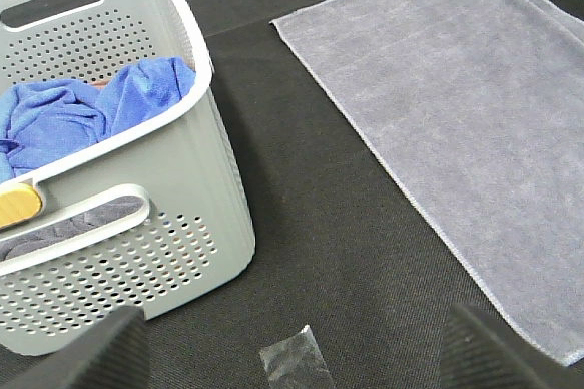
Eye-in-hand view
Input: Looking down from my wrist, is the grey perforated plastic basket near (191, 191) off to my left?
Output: Yep
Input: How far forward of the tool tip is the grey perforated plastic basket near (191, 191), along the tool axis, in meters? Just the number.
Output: 0.224
